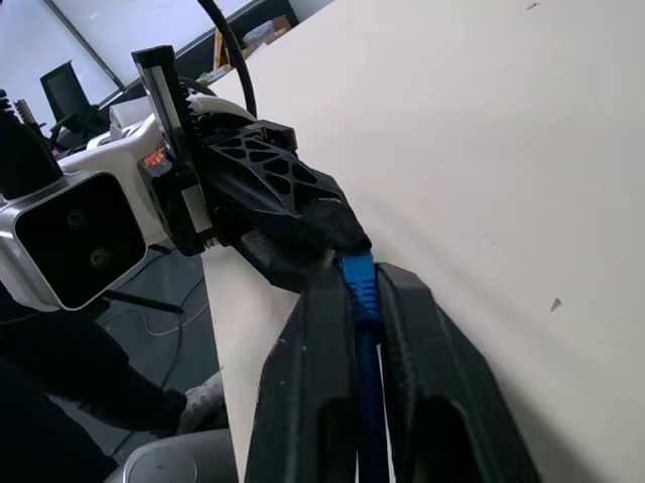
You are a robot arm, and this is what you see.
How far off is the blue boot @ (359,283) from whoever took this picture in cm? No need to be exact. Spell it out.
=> Nine centimetres
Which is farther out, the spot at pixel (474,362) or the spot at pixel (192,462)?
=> The spot at pixel (192,462)
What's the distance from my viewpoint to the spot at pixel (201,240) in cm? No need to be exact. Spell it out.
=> Fifteen centimetres
